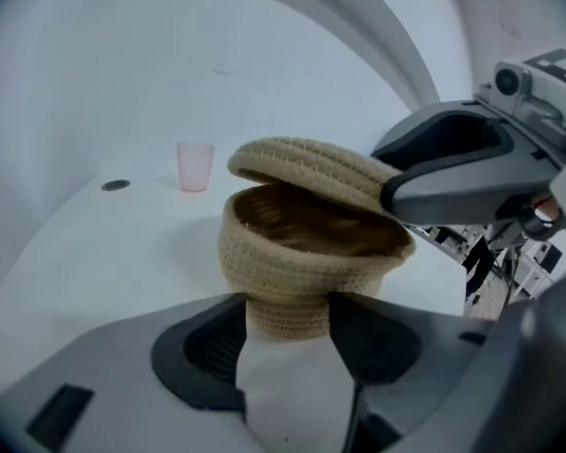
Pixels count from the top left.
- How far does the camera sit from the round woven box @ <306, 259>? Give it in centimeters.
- 10.1 centimeters
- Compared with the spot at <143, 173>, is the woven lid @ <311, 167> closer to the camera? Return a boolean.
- true
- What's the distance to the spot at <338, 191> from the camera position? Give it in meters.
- 0.065 meters
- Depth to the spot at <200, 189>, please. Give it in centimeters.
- 31.7 centimeters
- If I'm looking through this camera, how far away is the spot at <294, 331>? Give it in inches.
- 4.4 inches
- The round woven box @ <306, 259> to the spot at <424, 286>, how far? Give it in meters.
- 0.238 meters
